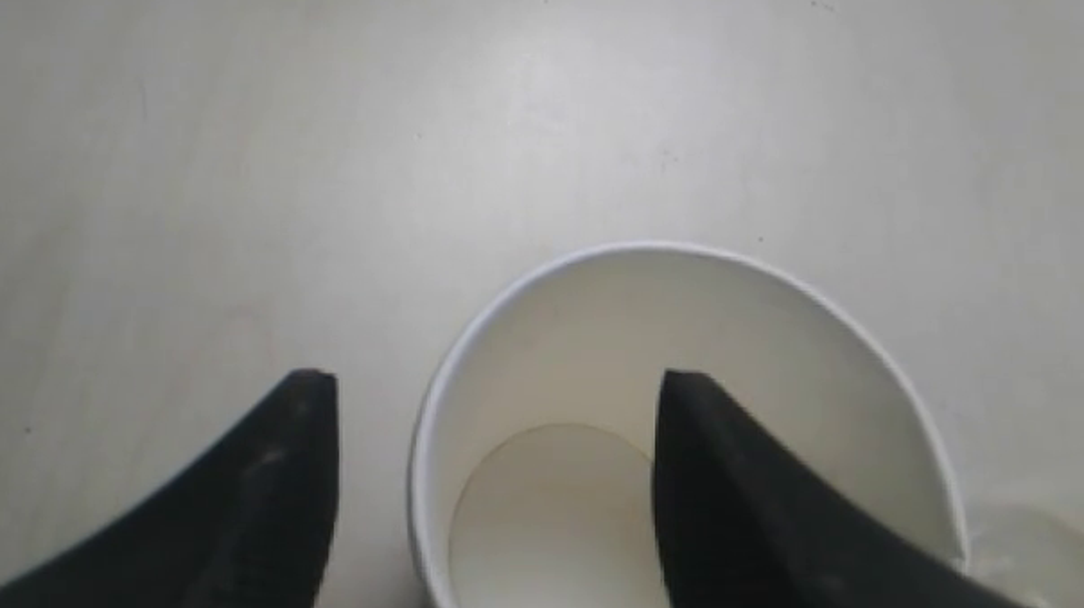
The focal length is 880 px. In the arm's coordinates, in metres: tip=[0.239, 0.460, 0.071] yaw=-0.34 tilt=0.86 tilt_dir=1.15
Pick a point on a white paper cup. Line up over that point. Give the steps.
White paper cup: pixel (555, 522)
Spot straight below the gripper: (458, 521)
Error right in the image ≈ 0.021 m
Error up in the image ≈ 0.000 m
Image right, in the arm's axes = (cos(yaw), sin(yaw)) = (cos(-0.34), sin(-0.34)) = (0.943, -0.333)
Image up, in the arm's axes = (-sin(yaw), cos(yaw)) = (0.333, 0.943)
Move = error right · image right + error up · image up = 0.021 · (0.943, -0.333) + 0.000 · (0.333, 0.943) = (0.020, -0.007) m
Target = tip + move = (0.239, 0.460) + (0.020, -0.007) = (0.259, 0.453) m
Length of the move = √(0.020² + (-0.007)²) = 0.021 m
Lined up to begin with (within 0.02 m)? 0.021 ≥ 0.02, so no
